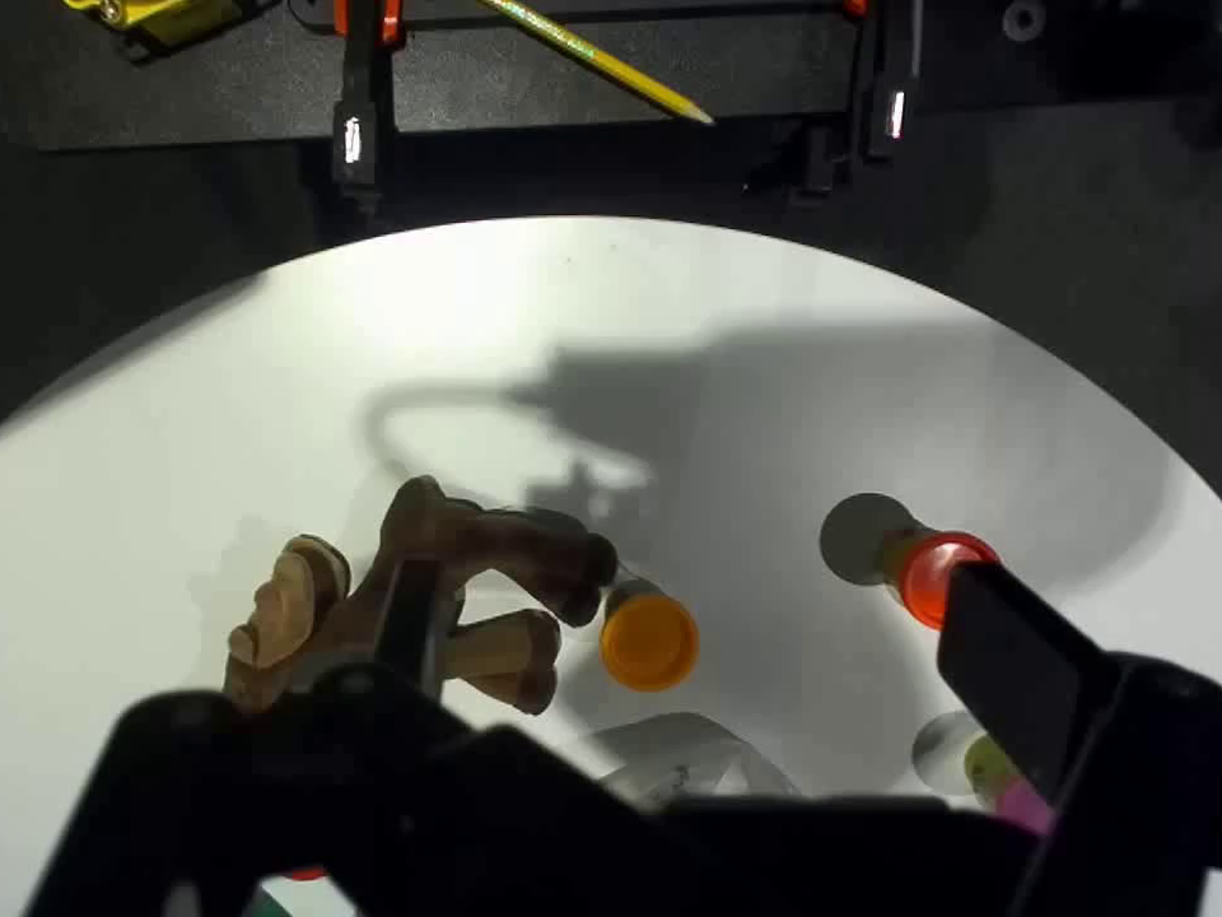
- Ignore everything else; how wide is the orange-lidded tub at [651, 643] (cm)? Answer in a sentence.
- To fit around the orange-lidded tub at [651, 643], the fingers should spread 5.3 cm.
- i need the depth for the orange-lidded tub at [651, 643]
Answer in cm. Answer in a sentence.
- Relative to the camera, the orange-lidded tub at [651, 643] sits at a depth of 47.2 cm.
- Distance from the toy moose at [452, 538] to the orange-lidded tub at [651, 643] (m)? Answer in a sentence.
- The segment joining the orange-lidded tub at [651, 643] and the toy moose at [452, 538] has a length of 0.114 m.
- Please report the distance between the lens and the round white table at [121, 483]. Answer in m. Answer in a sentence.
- The round white table at [121, 483] appears at a camera distance of 0.521 m.
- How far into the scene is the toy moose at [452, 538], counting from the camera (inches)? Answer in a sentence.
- Relative to the camera, the toy moose at [452, 538] sits at a depth of 18.7 in.
